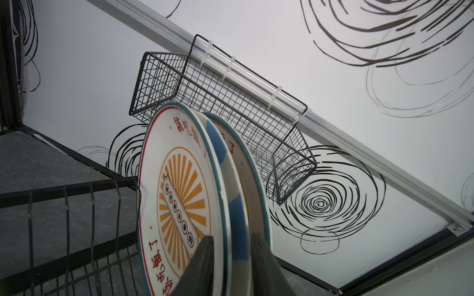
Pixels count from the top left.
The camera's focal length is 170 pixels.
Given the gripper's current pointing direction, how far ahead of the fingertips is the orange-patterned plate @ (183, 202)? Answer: 2.6 inches
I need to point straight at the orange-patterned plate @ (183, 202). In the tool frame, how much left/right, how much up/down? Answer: 1.8 inches to the left / 1.4 inches down
